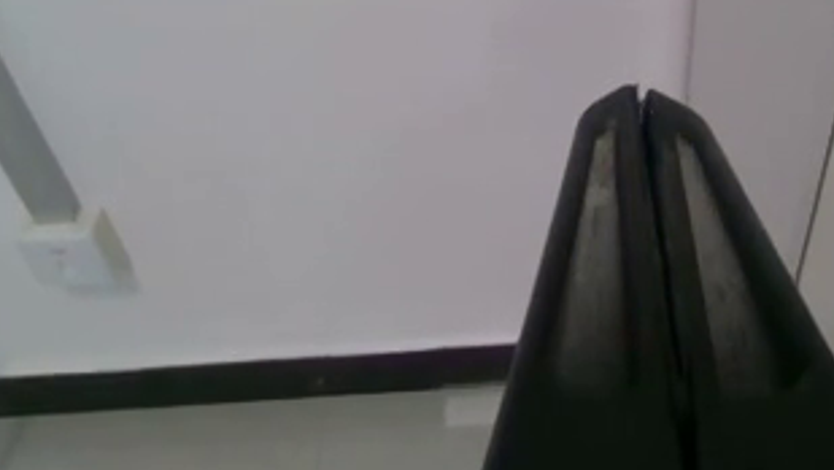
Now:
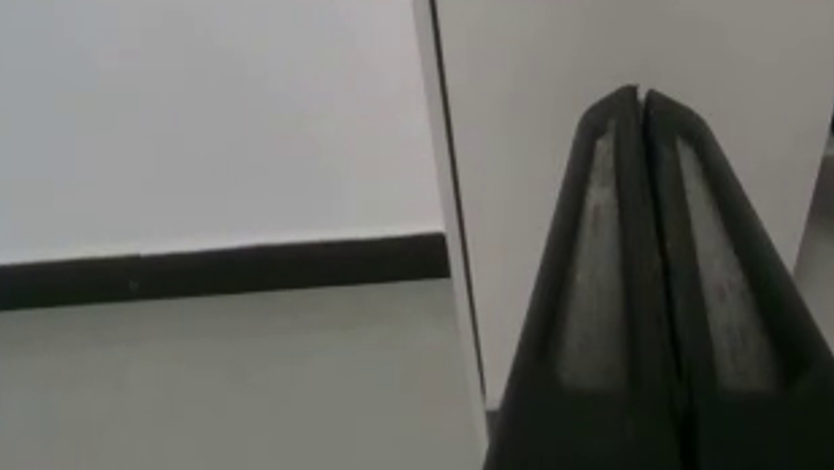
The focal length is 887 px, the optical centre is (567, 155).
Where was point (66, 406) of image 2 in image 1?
out of view
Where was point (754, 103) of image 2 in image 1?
out of view
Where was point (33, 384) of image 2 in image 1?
out of view
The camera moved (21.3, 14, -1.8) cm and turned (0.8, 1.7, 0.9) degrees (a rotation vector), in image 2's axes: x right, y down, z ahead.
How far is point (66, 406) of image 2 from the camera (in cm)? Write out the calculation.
In image 1: out of view, so can't triangulate
Estimated depth ≈ 101.6 cm
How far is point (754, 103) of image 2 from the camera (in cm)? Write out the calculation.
In image 1: out of view, so can't triangulate
Estimated depth ≈ 61.6 cm
